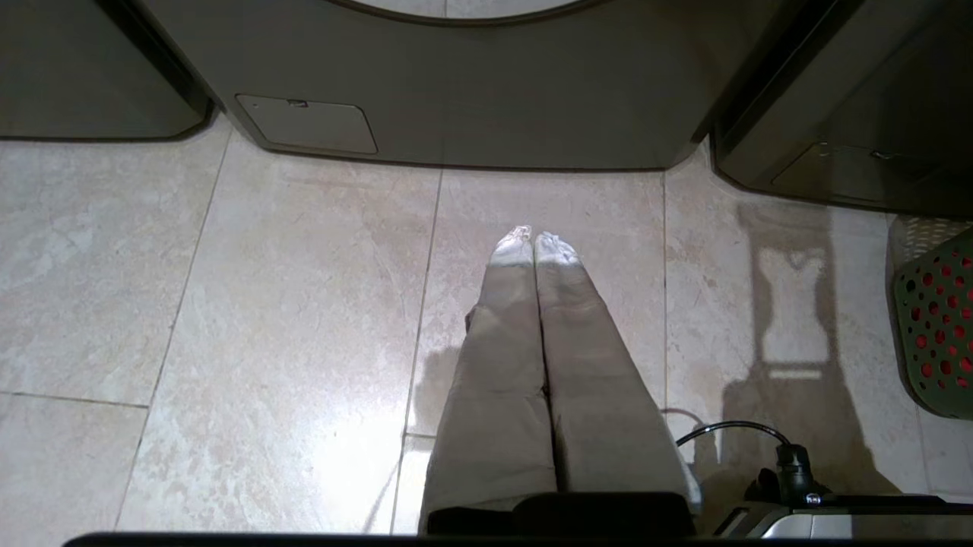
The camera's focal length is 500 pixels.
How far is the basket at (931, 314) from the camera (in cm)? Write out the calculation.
Real size ≈ 20.4 cm
Edges: (931, 249), (931, 411)
Size in the image = 411 - 249 = 162 px
Distance = focal length × real size / size in the image = 500 × 20.4 / 162 = 63.0 cm
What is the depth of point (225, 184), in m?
0.739
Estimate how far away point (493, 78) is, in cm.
54.5
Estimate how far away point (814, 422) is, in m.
0.645
